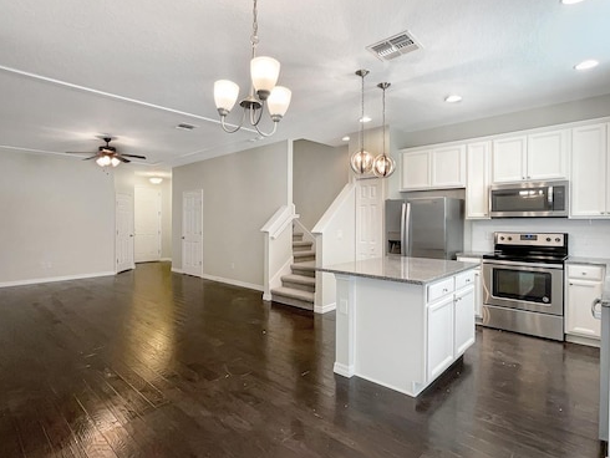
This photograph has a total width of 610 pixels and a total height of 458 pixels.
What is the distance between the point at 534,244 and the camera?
4545mm

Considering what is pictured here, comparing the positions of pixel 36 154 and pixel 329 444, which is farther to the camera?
pixel 36 154

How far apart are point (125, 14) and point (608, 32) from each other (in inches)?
145

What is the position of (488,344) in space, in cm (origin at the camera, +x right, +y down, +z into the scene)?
(200, 128, 394)

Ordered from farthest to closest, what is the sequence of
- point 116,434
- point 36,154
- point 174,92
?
point 36,154 > point 174,92 > point 116,434

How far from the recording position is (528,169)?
14.7 feet

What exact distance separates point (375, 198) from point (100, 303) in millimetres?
4778

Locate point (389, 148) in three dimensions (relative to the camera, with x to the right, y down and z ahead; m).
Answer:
(1.25, -1.23, 5.33)

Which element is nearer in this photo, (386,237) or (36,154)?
(386,237)

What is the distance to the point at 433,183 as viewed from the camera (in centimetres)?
518

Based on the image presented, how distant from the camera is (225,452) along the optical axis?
1.95 meters

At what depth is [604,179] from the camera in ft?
13.4

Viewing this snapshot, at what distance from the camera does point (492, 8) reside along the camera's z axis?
249 centimetres

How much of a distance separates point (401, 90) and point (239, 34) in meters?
2.06

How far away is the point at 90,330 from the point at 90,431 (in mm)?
2246

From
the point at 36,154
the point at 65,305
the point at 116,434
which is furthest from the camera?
the point at 36,154

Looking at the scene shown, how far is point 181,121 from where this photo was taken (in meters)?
4.85

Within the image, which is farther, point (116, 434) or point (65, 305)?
point (65, 305)

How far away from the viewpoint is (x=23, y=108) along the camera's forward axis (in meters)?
4.07

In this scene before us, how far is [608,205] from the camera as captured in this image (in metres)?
4.08

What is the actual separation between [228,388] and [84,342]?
2.02 metres

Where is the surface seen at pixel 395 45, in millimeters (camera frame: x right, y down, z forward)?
(729, -1526, 2910)

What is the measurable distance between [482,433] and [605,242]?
3.34m
